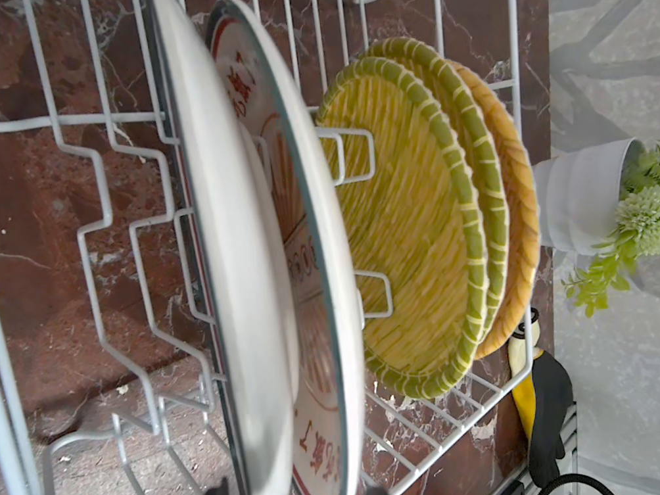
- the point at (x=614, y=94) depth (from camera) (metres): 0.668
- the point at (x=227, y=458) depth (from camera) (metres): 0.294
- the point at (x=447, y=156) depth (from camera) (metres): 0.188
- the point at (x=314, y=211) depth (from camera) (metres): 0.107
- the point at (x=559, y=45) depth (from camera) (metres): 0.704
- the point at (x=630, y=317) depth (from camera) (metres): 0.692
